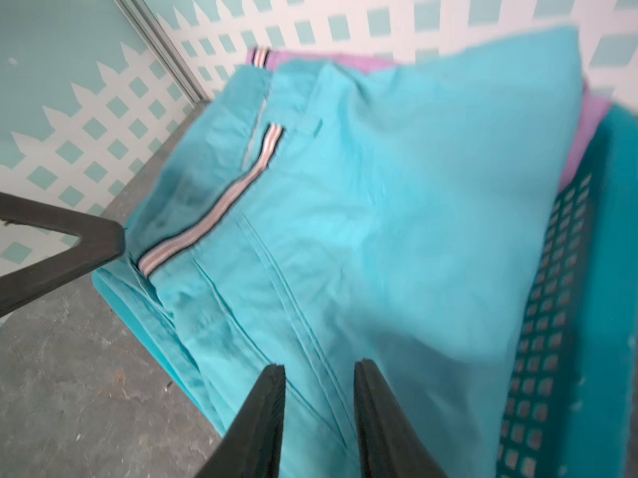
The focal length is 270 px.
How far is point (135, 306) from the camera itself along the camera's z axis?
198 millimetres

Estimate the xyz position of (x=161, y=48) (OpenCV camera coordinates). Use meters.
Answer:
(-0.331, -0.375, 0.559)

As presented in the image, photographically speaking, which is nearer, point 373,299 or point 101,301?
point 373,299

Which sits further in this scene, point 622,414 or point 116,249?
point 116,249

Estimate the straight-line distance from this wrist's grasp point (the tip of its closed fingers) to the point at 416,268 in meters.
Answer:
0.07

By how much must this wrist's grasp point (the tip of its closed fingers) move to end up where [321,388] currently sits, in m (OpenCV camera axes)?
(0.000, 0.020, 0.038)

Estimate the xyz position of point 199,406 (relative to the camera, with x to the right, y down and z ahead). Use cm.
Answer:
(-6.7, 8.8, 15.2)

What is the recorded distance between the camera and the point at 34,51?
17.13 inches

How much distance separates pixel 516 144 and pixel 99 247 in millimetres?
225

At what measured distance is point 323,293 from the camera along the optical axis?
156mm

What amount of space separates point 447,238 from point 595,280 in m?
0.07

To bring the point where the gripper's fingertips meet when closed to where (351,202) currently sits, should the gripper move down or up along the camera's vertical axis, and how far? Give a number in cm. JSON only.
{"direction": "up", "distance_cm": 7.1}

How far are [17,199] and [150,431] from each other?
243 mm

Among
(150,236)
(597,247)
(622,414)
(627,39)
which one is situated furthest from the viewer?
(627,39)

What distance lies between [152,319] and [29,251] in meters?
0.51

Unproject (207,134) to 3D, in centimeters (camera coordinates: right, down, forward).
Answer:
(-10.1, -8.8, 24.2)

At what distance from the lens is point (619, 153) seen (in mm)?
141

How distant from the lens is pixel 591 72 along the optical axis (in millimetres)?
285

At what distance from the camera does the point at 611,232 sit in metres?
0.13

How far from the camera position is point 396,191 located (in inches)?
6.24

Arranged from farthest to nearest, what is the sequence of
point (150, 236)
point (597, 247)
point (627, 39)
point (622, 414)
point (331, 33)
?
1. point (331, 33)
2. point (627, 39)
3. point (150, 236)
4. point (597, 247)
5. point (622, 414)

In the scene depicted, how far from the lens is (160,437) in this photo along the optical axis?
0.26 m

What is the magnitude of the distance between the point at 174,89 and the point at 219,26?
221mm

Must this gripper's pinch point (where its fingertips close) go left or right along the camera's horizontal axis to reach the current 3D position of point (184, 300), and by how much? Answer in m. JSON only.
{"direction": "left", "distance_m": 0.092}

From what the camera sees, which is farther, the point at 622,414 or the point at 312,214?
the point at 312,214

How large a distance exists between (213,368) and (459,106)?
0.676 ft

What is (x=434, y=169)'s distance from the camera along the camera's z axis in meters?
0.15
